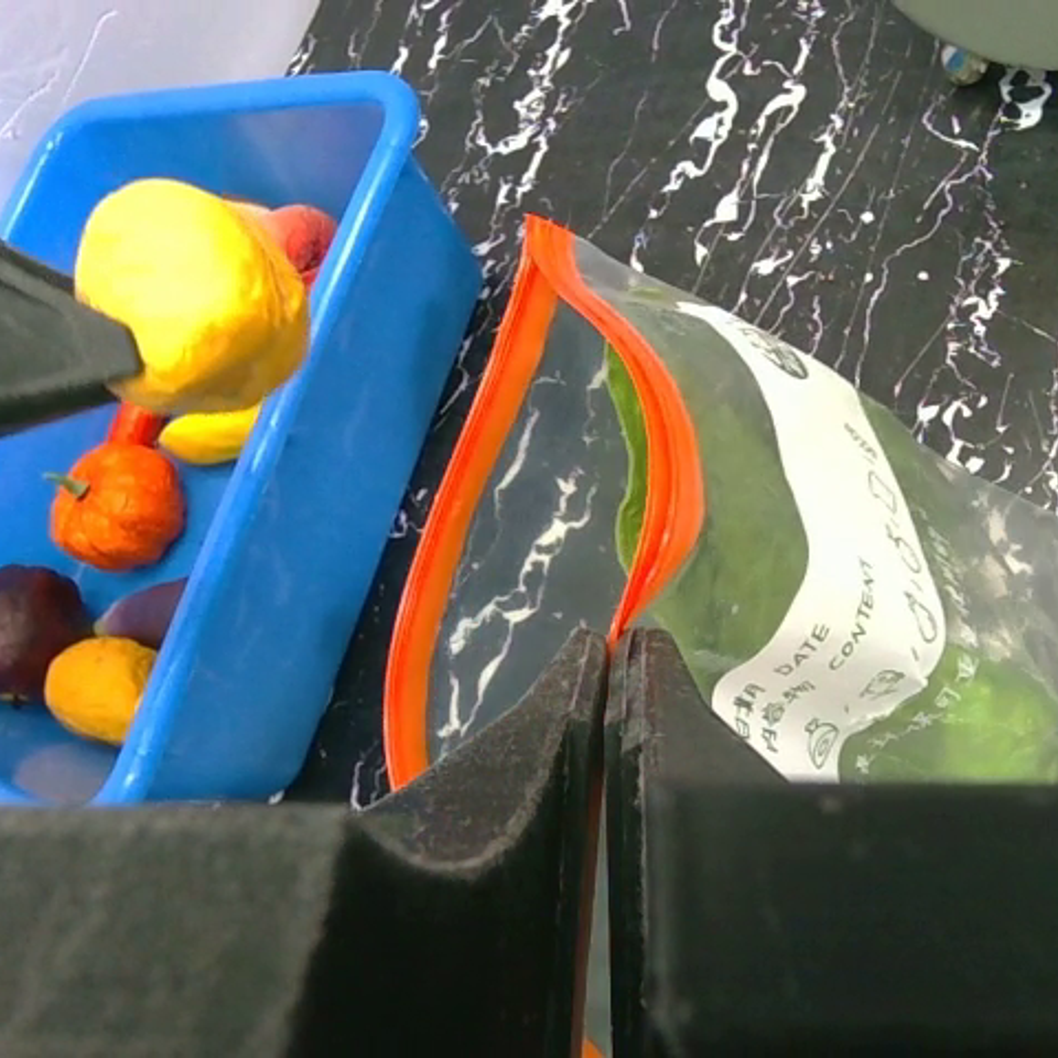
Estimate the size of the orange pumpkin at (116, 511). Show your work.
Actual span ≈ 7.6 cm
Edge pixels: (116, 444), (116, 569)
Apparent span = 569 − 444 = 125 px
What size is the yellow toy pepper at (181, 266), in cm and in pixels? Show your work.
Actual span ≈ 6.1 cm
Edge pixels: (149, 178), (235, 410)
Apparent span = √((235 − 149)² + (410 − 178)²) = 247 px
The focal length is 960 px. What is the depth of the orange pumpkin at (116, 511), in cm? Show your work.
Depth = focal length × actual span ÷ apparent span = 960 × 7.6 ÷ 125 = 58.4 cm
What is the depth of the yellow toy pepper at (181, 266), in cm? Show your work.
Depth = focal length × actual span ÷ apparent span = 960 × 6.1 ÷ 247 = 23.7 cm
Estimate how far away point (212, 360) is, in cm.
23.9
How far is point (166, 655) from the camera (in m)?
0.392
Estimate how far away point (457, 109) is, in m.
0.641
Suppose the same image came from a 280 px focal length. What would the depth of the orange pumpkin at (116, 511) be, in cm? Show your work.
Depth = focal length × actual span ÷ apparent span = 280 × 7.6 ÷ 125 = 17.0 cm
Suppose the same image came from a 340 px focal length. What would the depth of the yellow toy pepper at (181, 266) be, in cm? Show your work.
Depth = focal length × actual span ÷ apparent span = 340 × 6.1 ÷ 247 = 8.4 cm
